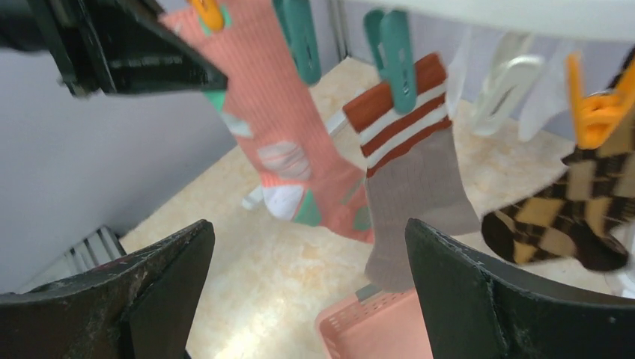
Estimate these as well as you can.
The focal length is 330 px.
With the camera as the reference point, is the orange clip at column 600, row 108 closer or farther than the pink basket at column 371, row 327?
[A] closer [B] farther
[A] closer
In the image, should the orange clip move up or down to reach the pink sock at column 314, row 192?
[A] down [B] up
[A] down
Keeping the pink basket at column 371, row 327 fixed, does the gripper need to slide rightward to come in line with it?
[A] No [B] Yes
[B] Yes
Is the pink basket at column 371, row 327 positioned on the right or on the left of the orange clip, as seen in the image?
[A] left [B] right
[A] left
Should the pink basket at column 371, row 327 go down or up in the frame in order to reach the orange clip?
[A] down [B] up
[B] up
